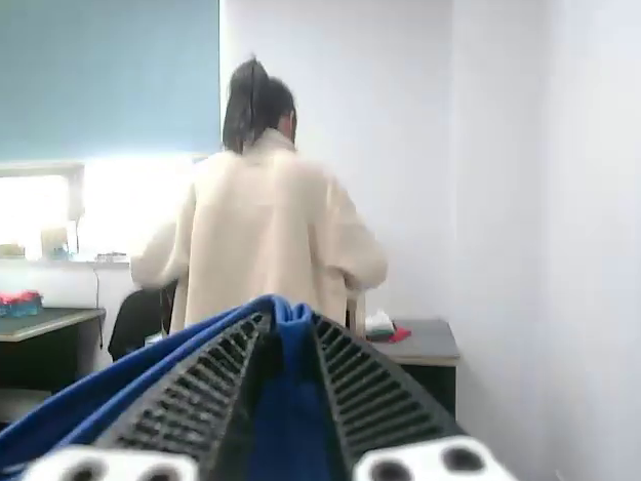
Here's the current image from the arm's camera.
How much distance separates the camera from the point at <600, 101> in meters? Round it. Return JSON. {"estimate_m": 1.2}
Can you see whether the point at <347, 50> or the point at <44, 279> is farther from the camera? Return JSON. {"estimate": "point at <44, 279>"}
Work out how far the point at <106, 134> is from the camera's viewpoint. Answer in meters. Round it. Return JSON. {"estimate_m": 2.1}
What distance is the point at <70, 273> from the camera at in meters? Round it. Return JSON. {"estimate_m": 2.2}
From the camera's point of view, is the point at <520, 34> or the point at <111, 209> farther away? Return JSON. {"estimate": "point at <111, 209>"}
Can you measure the point at <347, 50> to the point at <520, 34> in meters? Round it. Return JSON. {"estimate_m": 0.6}
How far is the point at <70, 273> to the point at <600, 101> in meters? Round it. Return JSON. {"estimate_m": 2.2}
